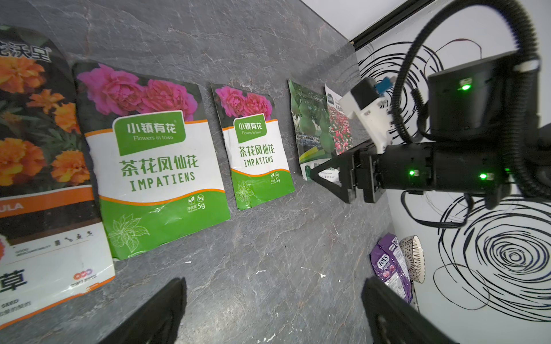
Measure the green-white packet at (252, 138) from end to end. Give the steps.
True span ≈ 14.4 cm
Edges: (242, 90), (266, 201)
Span in pixels = √((266 − 242)² + (201 − 90)²) = 114 px
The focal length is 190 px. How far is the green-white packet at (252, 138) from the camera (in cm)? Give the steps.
Distance from the camera = focal length × true span ÷ span in pixels = 190 × 14.4 ÷ 114 = 24.0 cm
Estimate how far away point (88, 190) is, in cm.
14.2
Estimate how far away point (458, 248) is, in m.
0.548
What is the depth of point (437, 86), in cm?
18.5
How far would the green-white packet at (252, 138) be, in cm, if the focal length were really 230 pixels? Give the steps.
Distance from the camera = focal length × true span ÷ span in pixels = 230 × 14.4 ÷ 114 = 29.1 cm
